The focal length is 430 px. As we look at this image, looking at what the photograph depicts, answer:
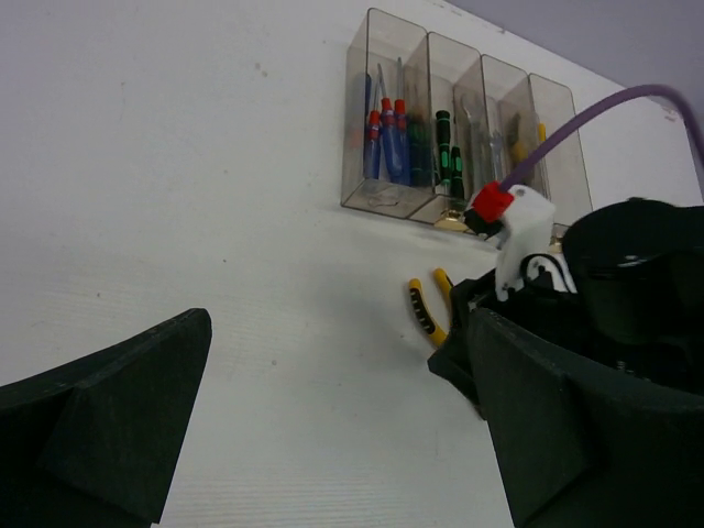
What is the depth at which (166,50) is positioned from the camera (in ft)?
1.385

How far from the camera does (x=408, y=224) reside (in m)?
0.481

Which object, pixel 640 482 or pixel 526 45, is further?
pixel 526 45

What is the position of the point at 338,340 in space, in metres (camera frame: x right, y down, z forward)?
(-0.016, 0.067, 0.411)

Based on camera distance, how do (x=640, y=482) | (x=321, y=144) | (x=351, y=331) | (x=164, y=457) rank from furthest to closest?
(x=321, y=144), (x=351, y=331), (x=164, y=457), (x=640, y=482)

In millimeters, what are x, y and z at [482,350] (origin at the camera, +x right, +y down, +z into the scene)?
(40, 25, 136)

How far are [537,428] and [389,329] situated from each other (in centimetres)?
34.3

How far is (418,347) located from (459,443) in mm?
105

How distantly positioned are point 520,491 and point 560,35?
29.83 inches

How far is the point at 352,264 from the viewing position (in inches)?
17.31

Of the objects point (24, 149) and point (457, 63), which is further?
point (457, 63)

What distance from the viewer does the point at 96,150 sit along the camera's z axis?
37.0cm

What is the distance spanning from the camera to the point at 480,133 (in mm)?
540

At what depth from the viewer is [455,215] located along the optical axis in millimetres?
458

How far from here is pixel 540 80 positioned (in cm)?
55.9

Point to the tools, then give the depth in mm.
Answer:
[425,312], 443 mm

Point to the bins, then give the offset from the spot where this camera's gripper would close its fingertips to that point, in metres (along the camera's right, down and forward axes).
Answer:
(385,66), offset (0.043, -0.261, 0.365)

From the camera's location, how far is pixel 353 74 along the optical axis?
0.494 m

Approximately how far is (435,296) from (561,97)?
34.2 cm
